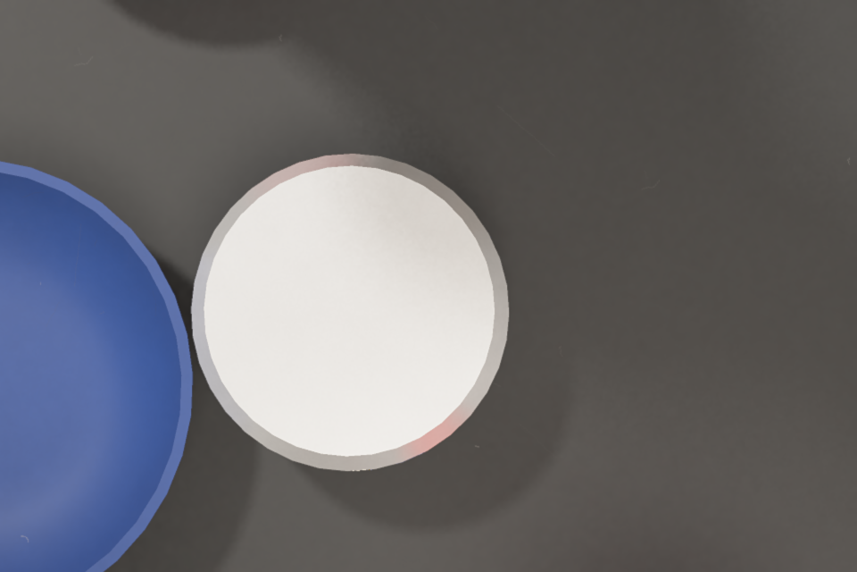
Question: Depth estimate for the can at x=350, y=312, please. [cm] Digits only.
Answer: 38.3

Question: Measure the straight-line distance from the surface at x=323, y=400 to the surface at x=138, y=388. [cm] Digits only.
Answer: 6.0

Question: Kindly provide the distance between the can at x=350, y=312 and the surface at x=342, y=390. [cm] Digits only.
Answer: 2.1

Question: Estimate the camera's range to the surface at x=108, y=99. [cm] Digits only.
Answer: 42.4

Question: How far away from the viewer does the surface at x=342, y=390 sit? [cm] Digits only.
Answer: 38.1

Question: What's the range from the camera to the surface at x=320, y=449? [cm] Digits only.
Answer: 38.0

